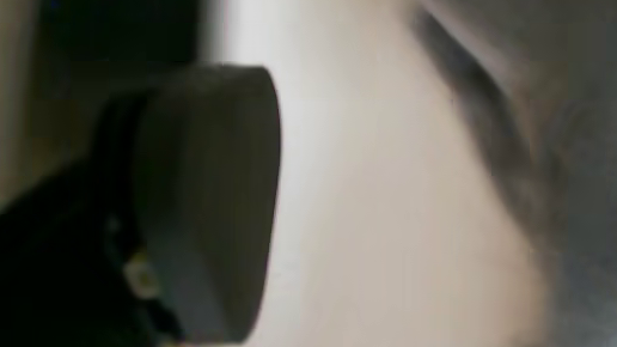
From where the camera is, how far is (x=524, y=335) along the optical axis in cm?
15.7

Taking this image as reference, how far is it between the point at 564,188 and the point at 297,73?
0.098 m

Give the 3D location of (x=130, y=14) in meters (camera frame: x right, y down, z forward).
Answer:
(-0.167, -0.156, 0.690)

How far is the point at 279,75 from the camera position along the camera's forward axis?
0.710 feet

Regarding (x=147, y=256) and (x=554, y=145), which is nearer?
(x=147, y=256)

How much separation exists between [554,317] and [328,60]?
4.14 inches

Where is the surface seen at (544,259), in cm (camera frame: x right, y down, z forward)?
(5.6, 2.0, 14.8)

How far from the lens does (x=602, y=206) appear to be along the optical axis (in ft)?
0.468

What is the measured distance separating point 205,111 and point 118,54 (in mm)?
630

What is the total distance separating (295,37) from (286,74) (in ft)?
0.041

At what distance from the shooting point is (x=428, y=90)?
184 mm

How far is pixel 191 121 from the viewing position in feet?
0.279

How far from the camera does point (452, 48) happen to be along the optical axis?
0.594 feet

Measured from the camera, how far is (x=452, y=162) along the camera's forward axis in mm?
176

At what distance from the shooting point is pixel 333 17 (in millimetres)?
208

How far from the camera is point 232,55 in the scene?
0.232m

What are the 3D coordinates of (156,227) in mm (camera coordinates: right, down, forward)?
(-17, 6, 83)

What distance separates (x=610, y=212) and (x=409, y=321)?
0.203 ft

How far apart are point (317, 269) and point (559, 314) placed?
0.074m

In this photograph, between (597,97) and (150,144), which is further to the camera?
(597,97)
